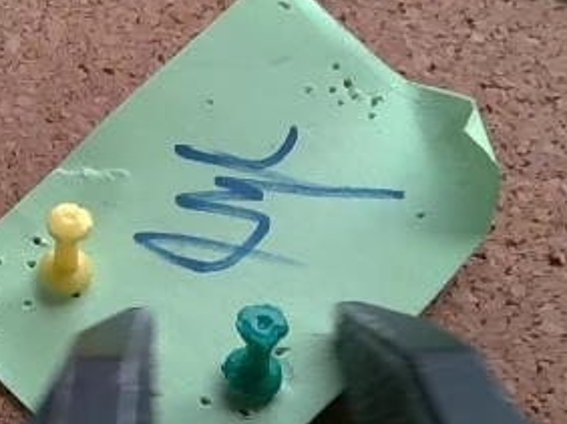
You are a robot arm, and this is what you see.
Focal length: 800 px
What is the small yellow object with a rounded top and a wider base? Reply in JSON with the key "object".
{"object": "push pin"}
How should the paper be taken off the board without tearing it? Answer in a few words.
Pull the pins out first.
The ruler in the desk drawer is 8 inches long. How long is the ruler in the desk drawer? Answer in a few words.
8 inches
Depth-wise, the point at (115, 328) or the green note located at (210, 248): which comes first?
point at (115, 328)
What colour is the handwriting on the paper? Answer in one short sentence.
The handwriting is blue.
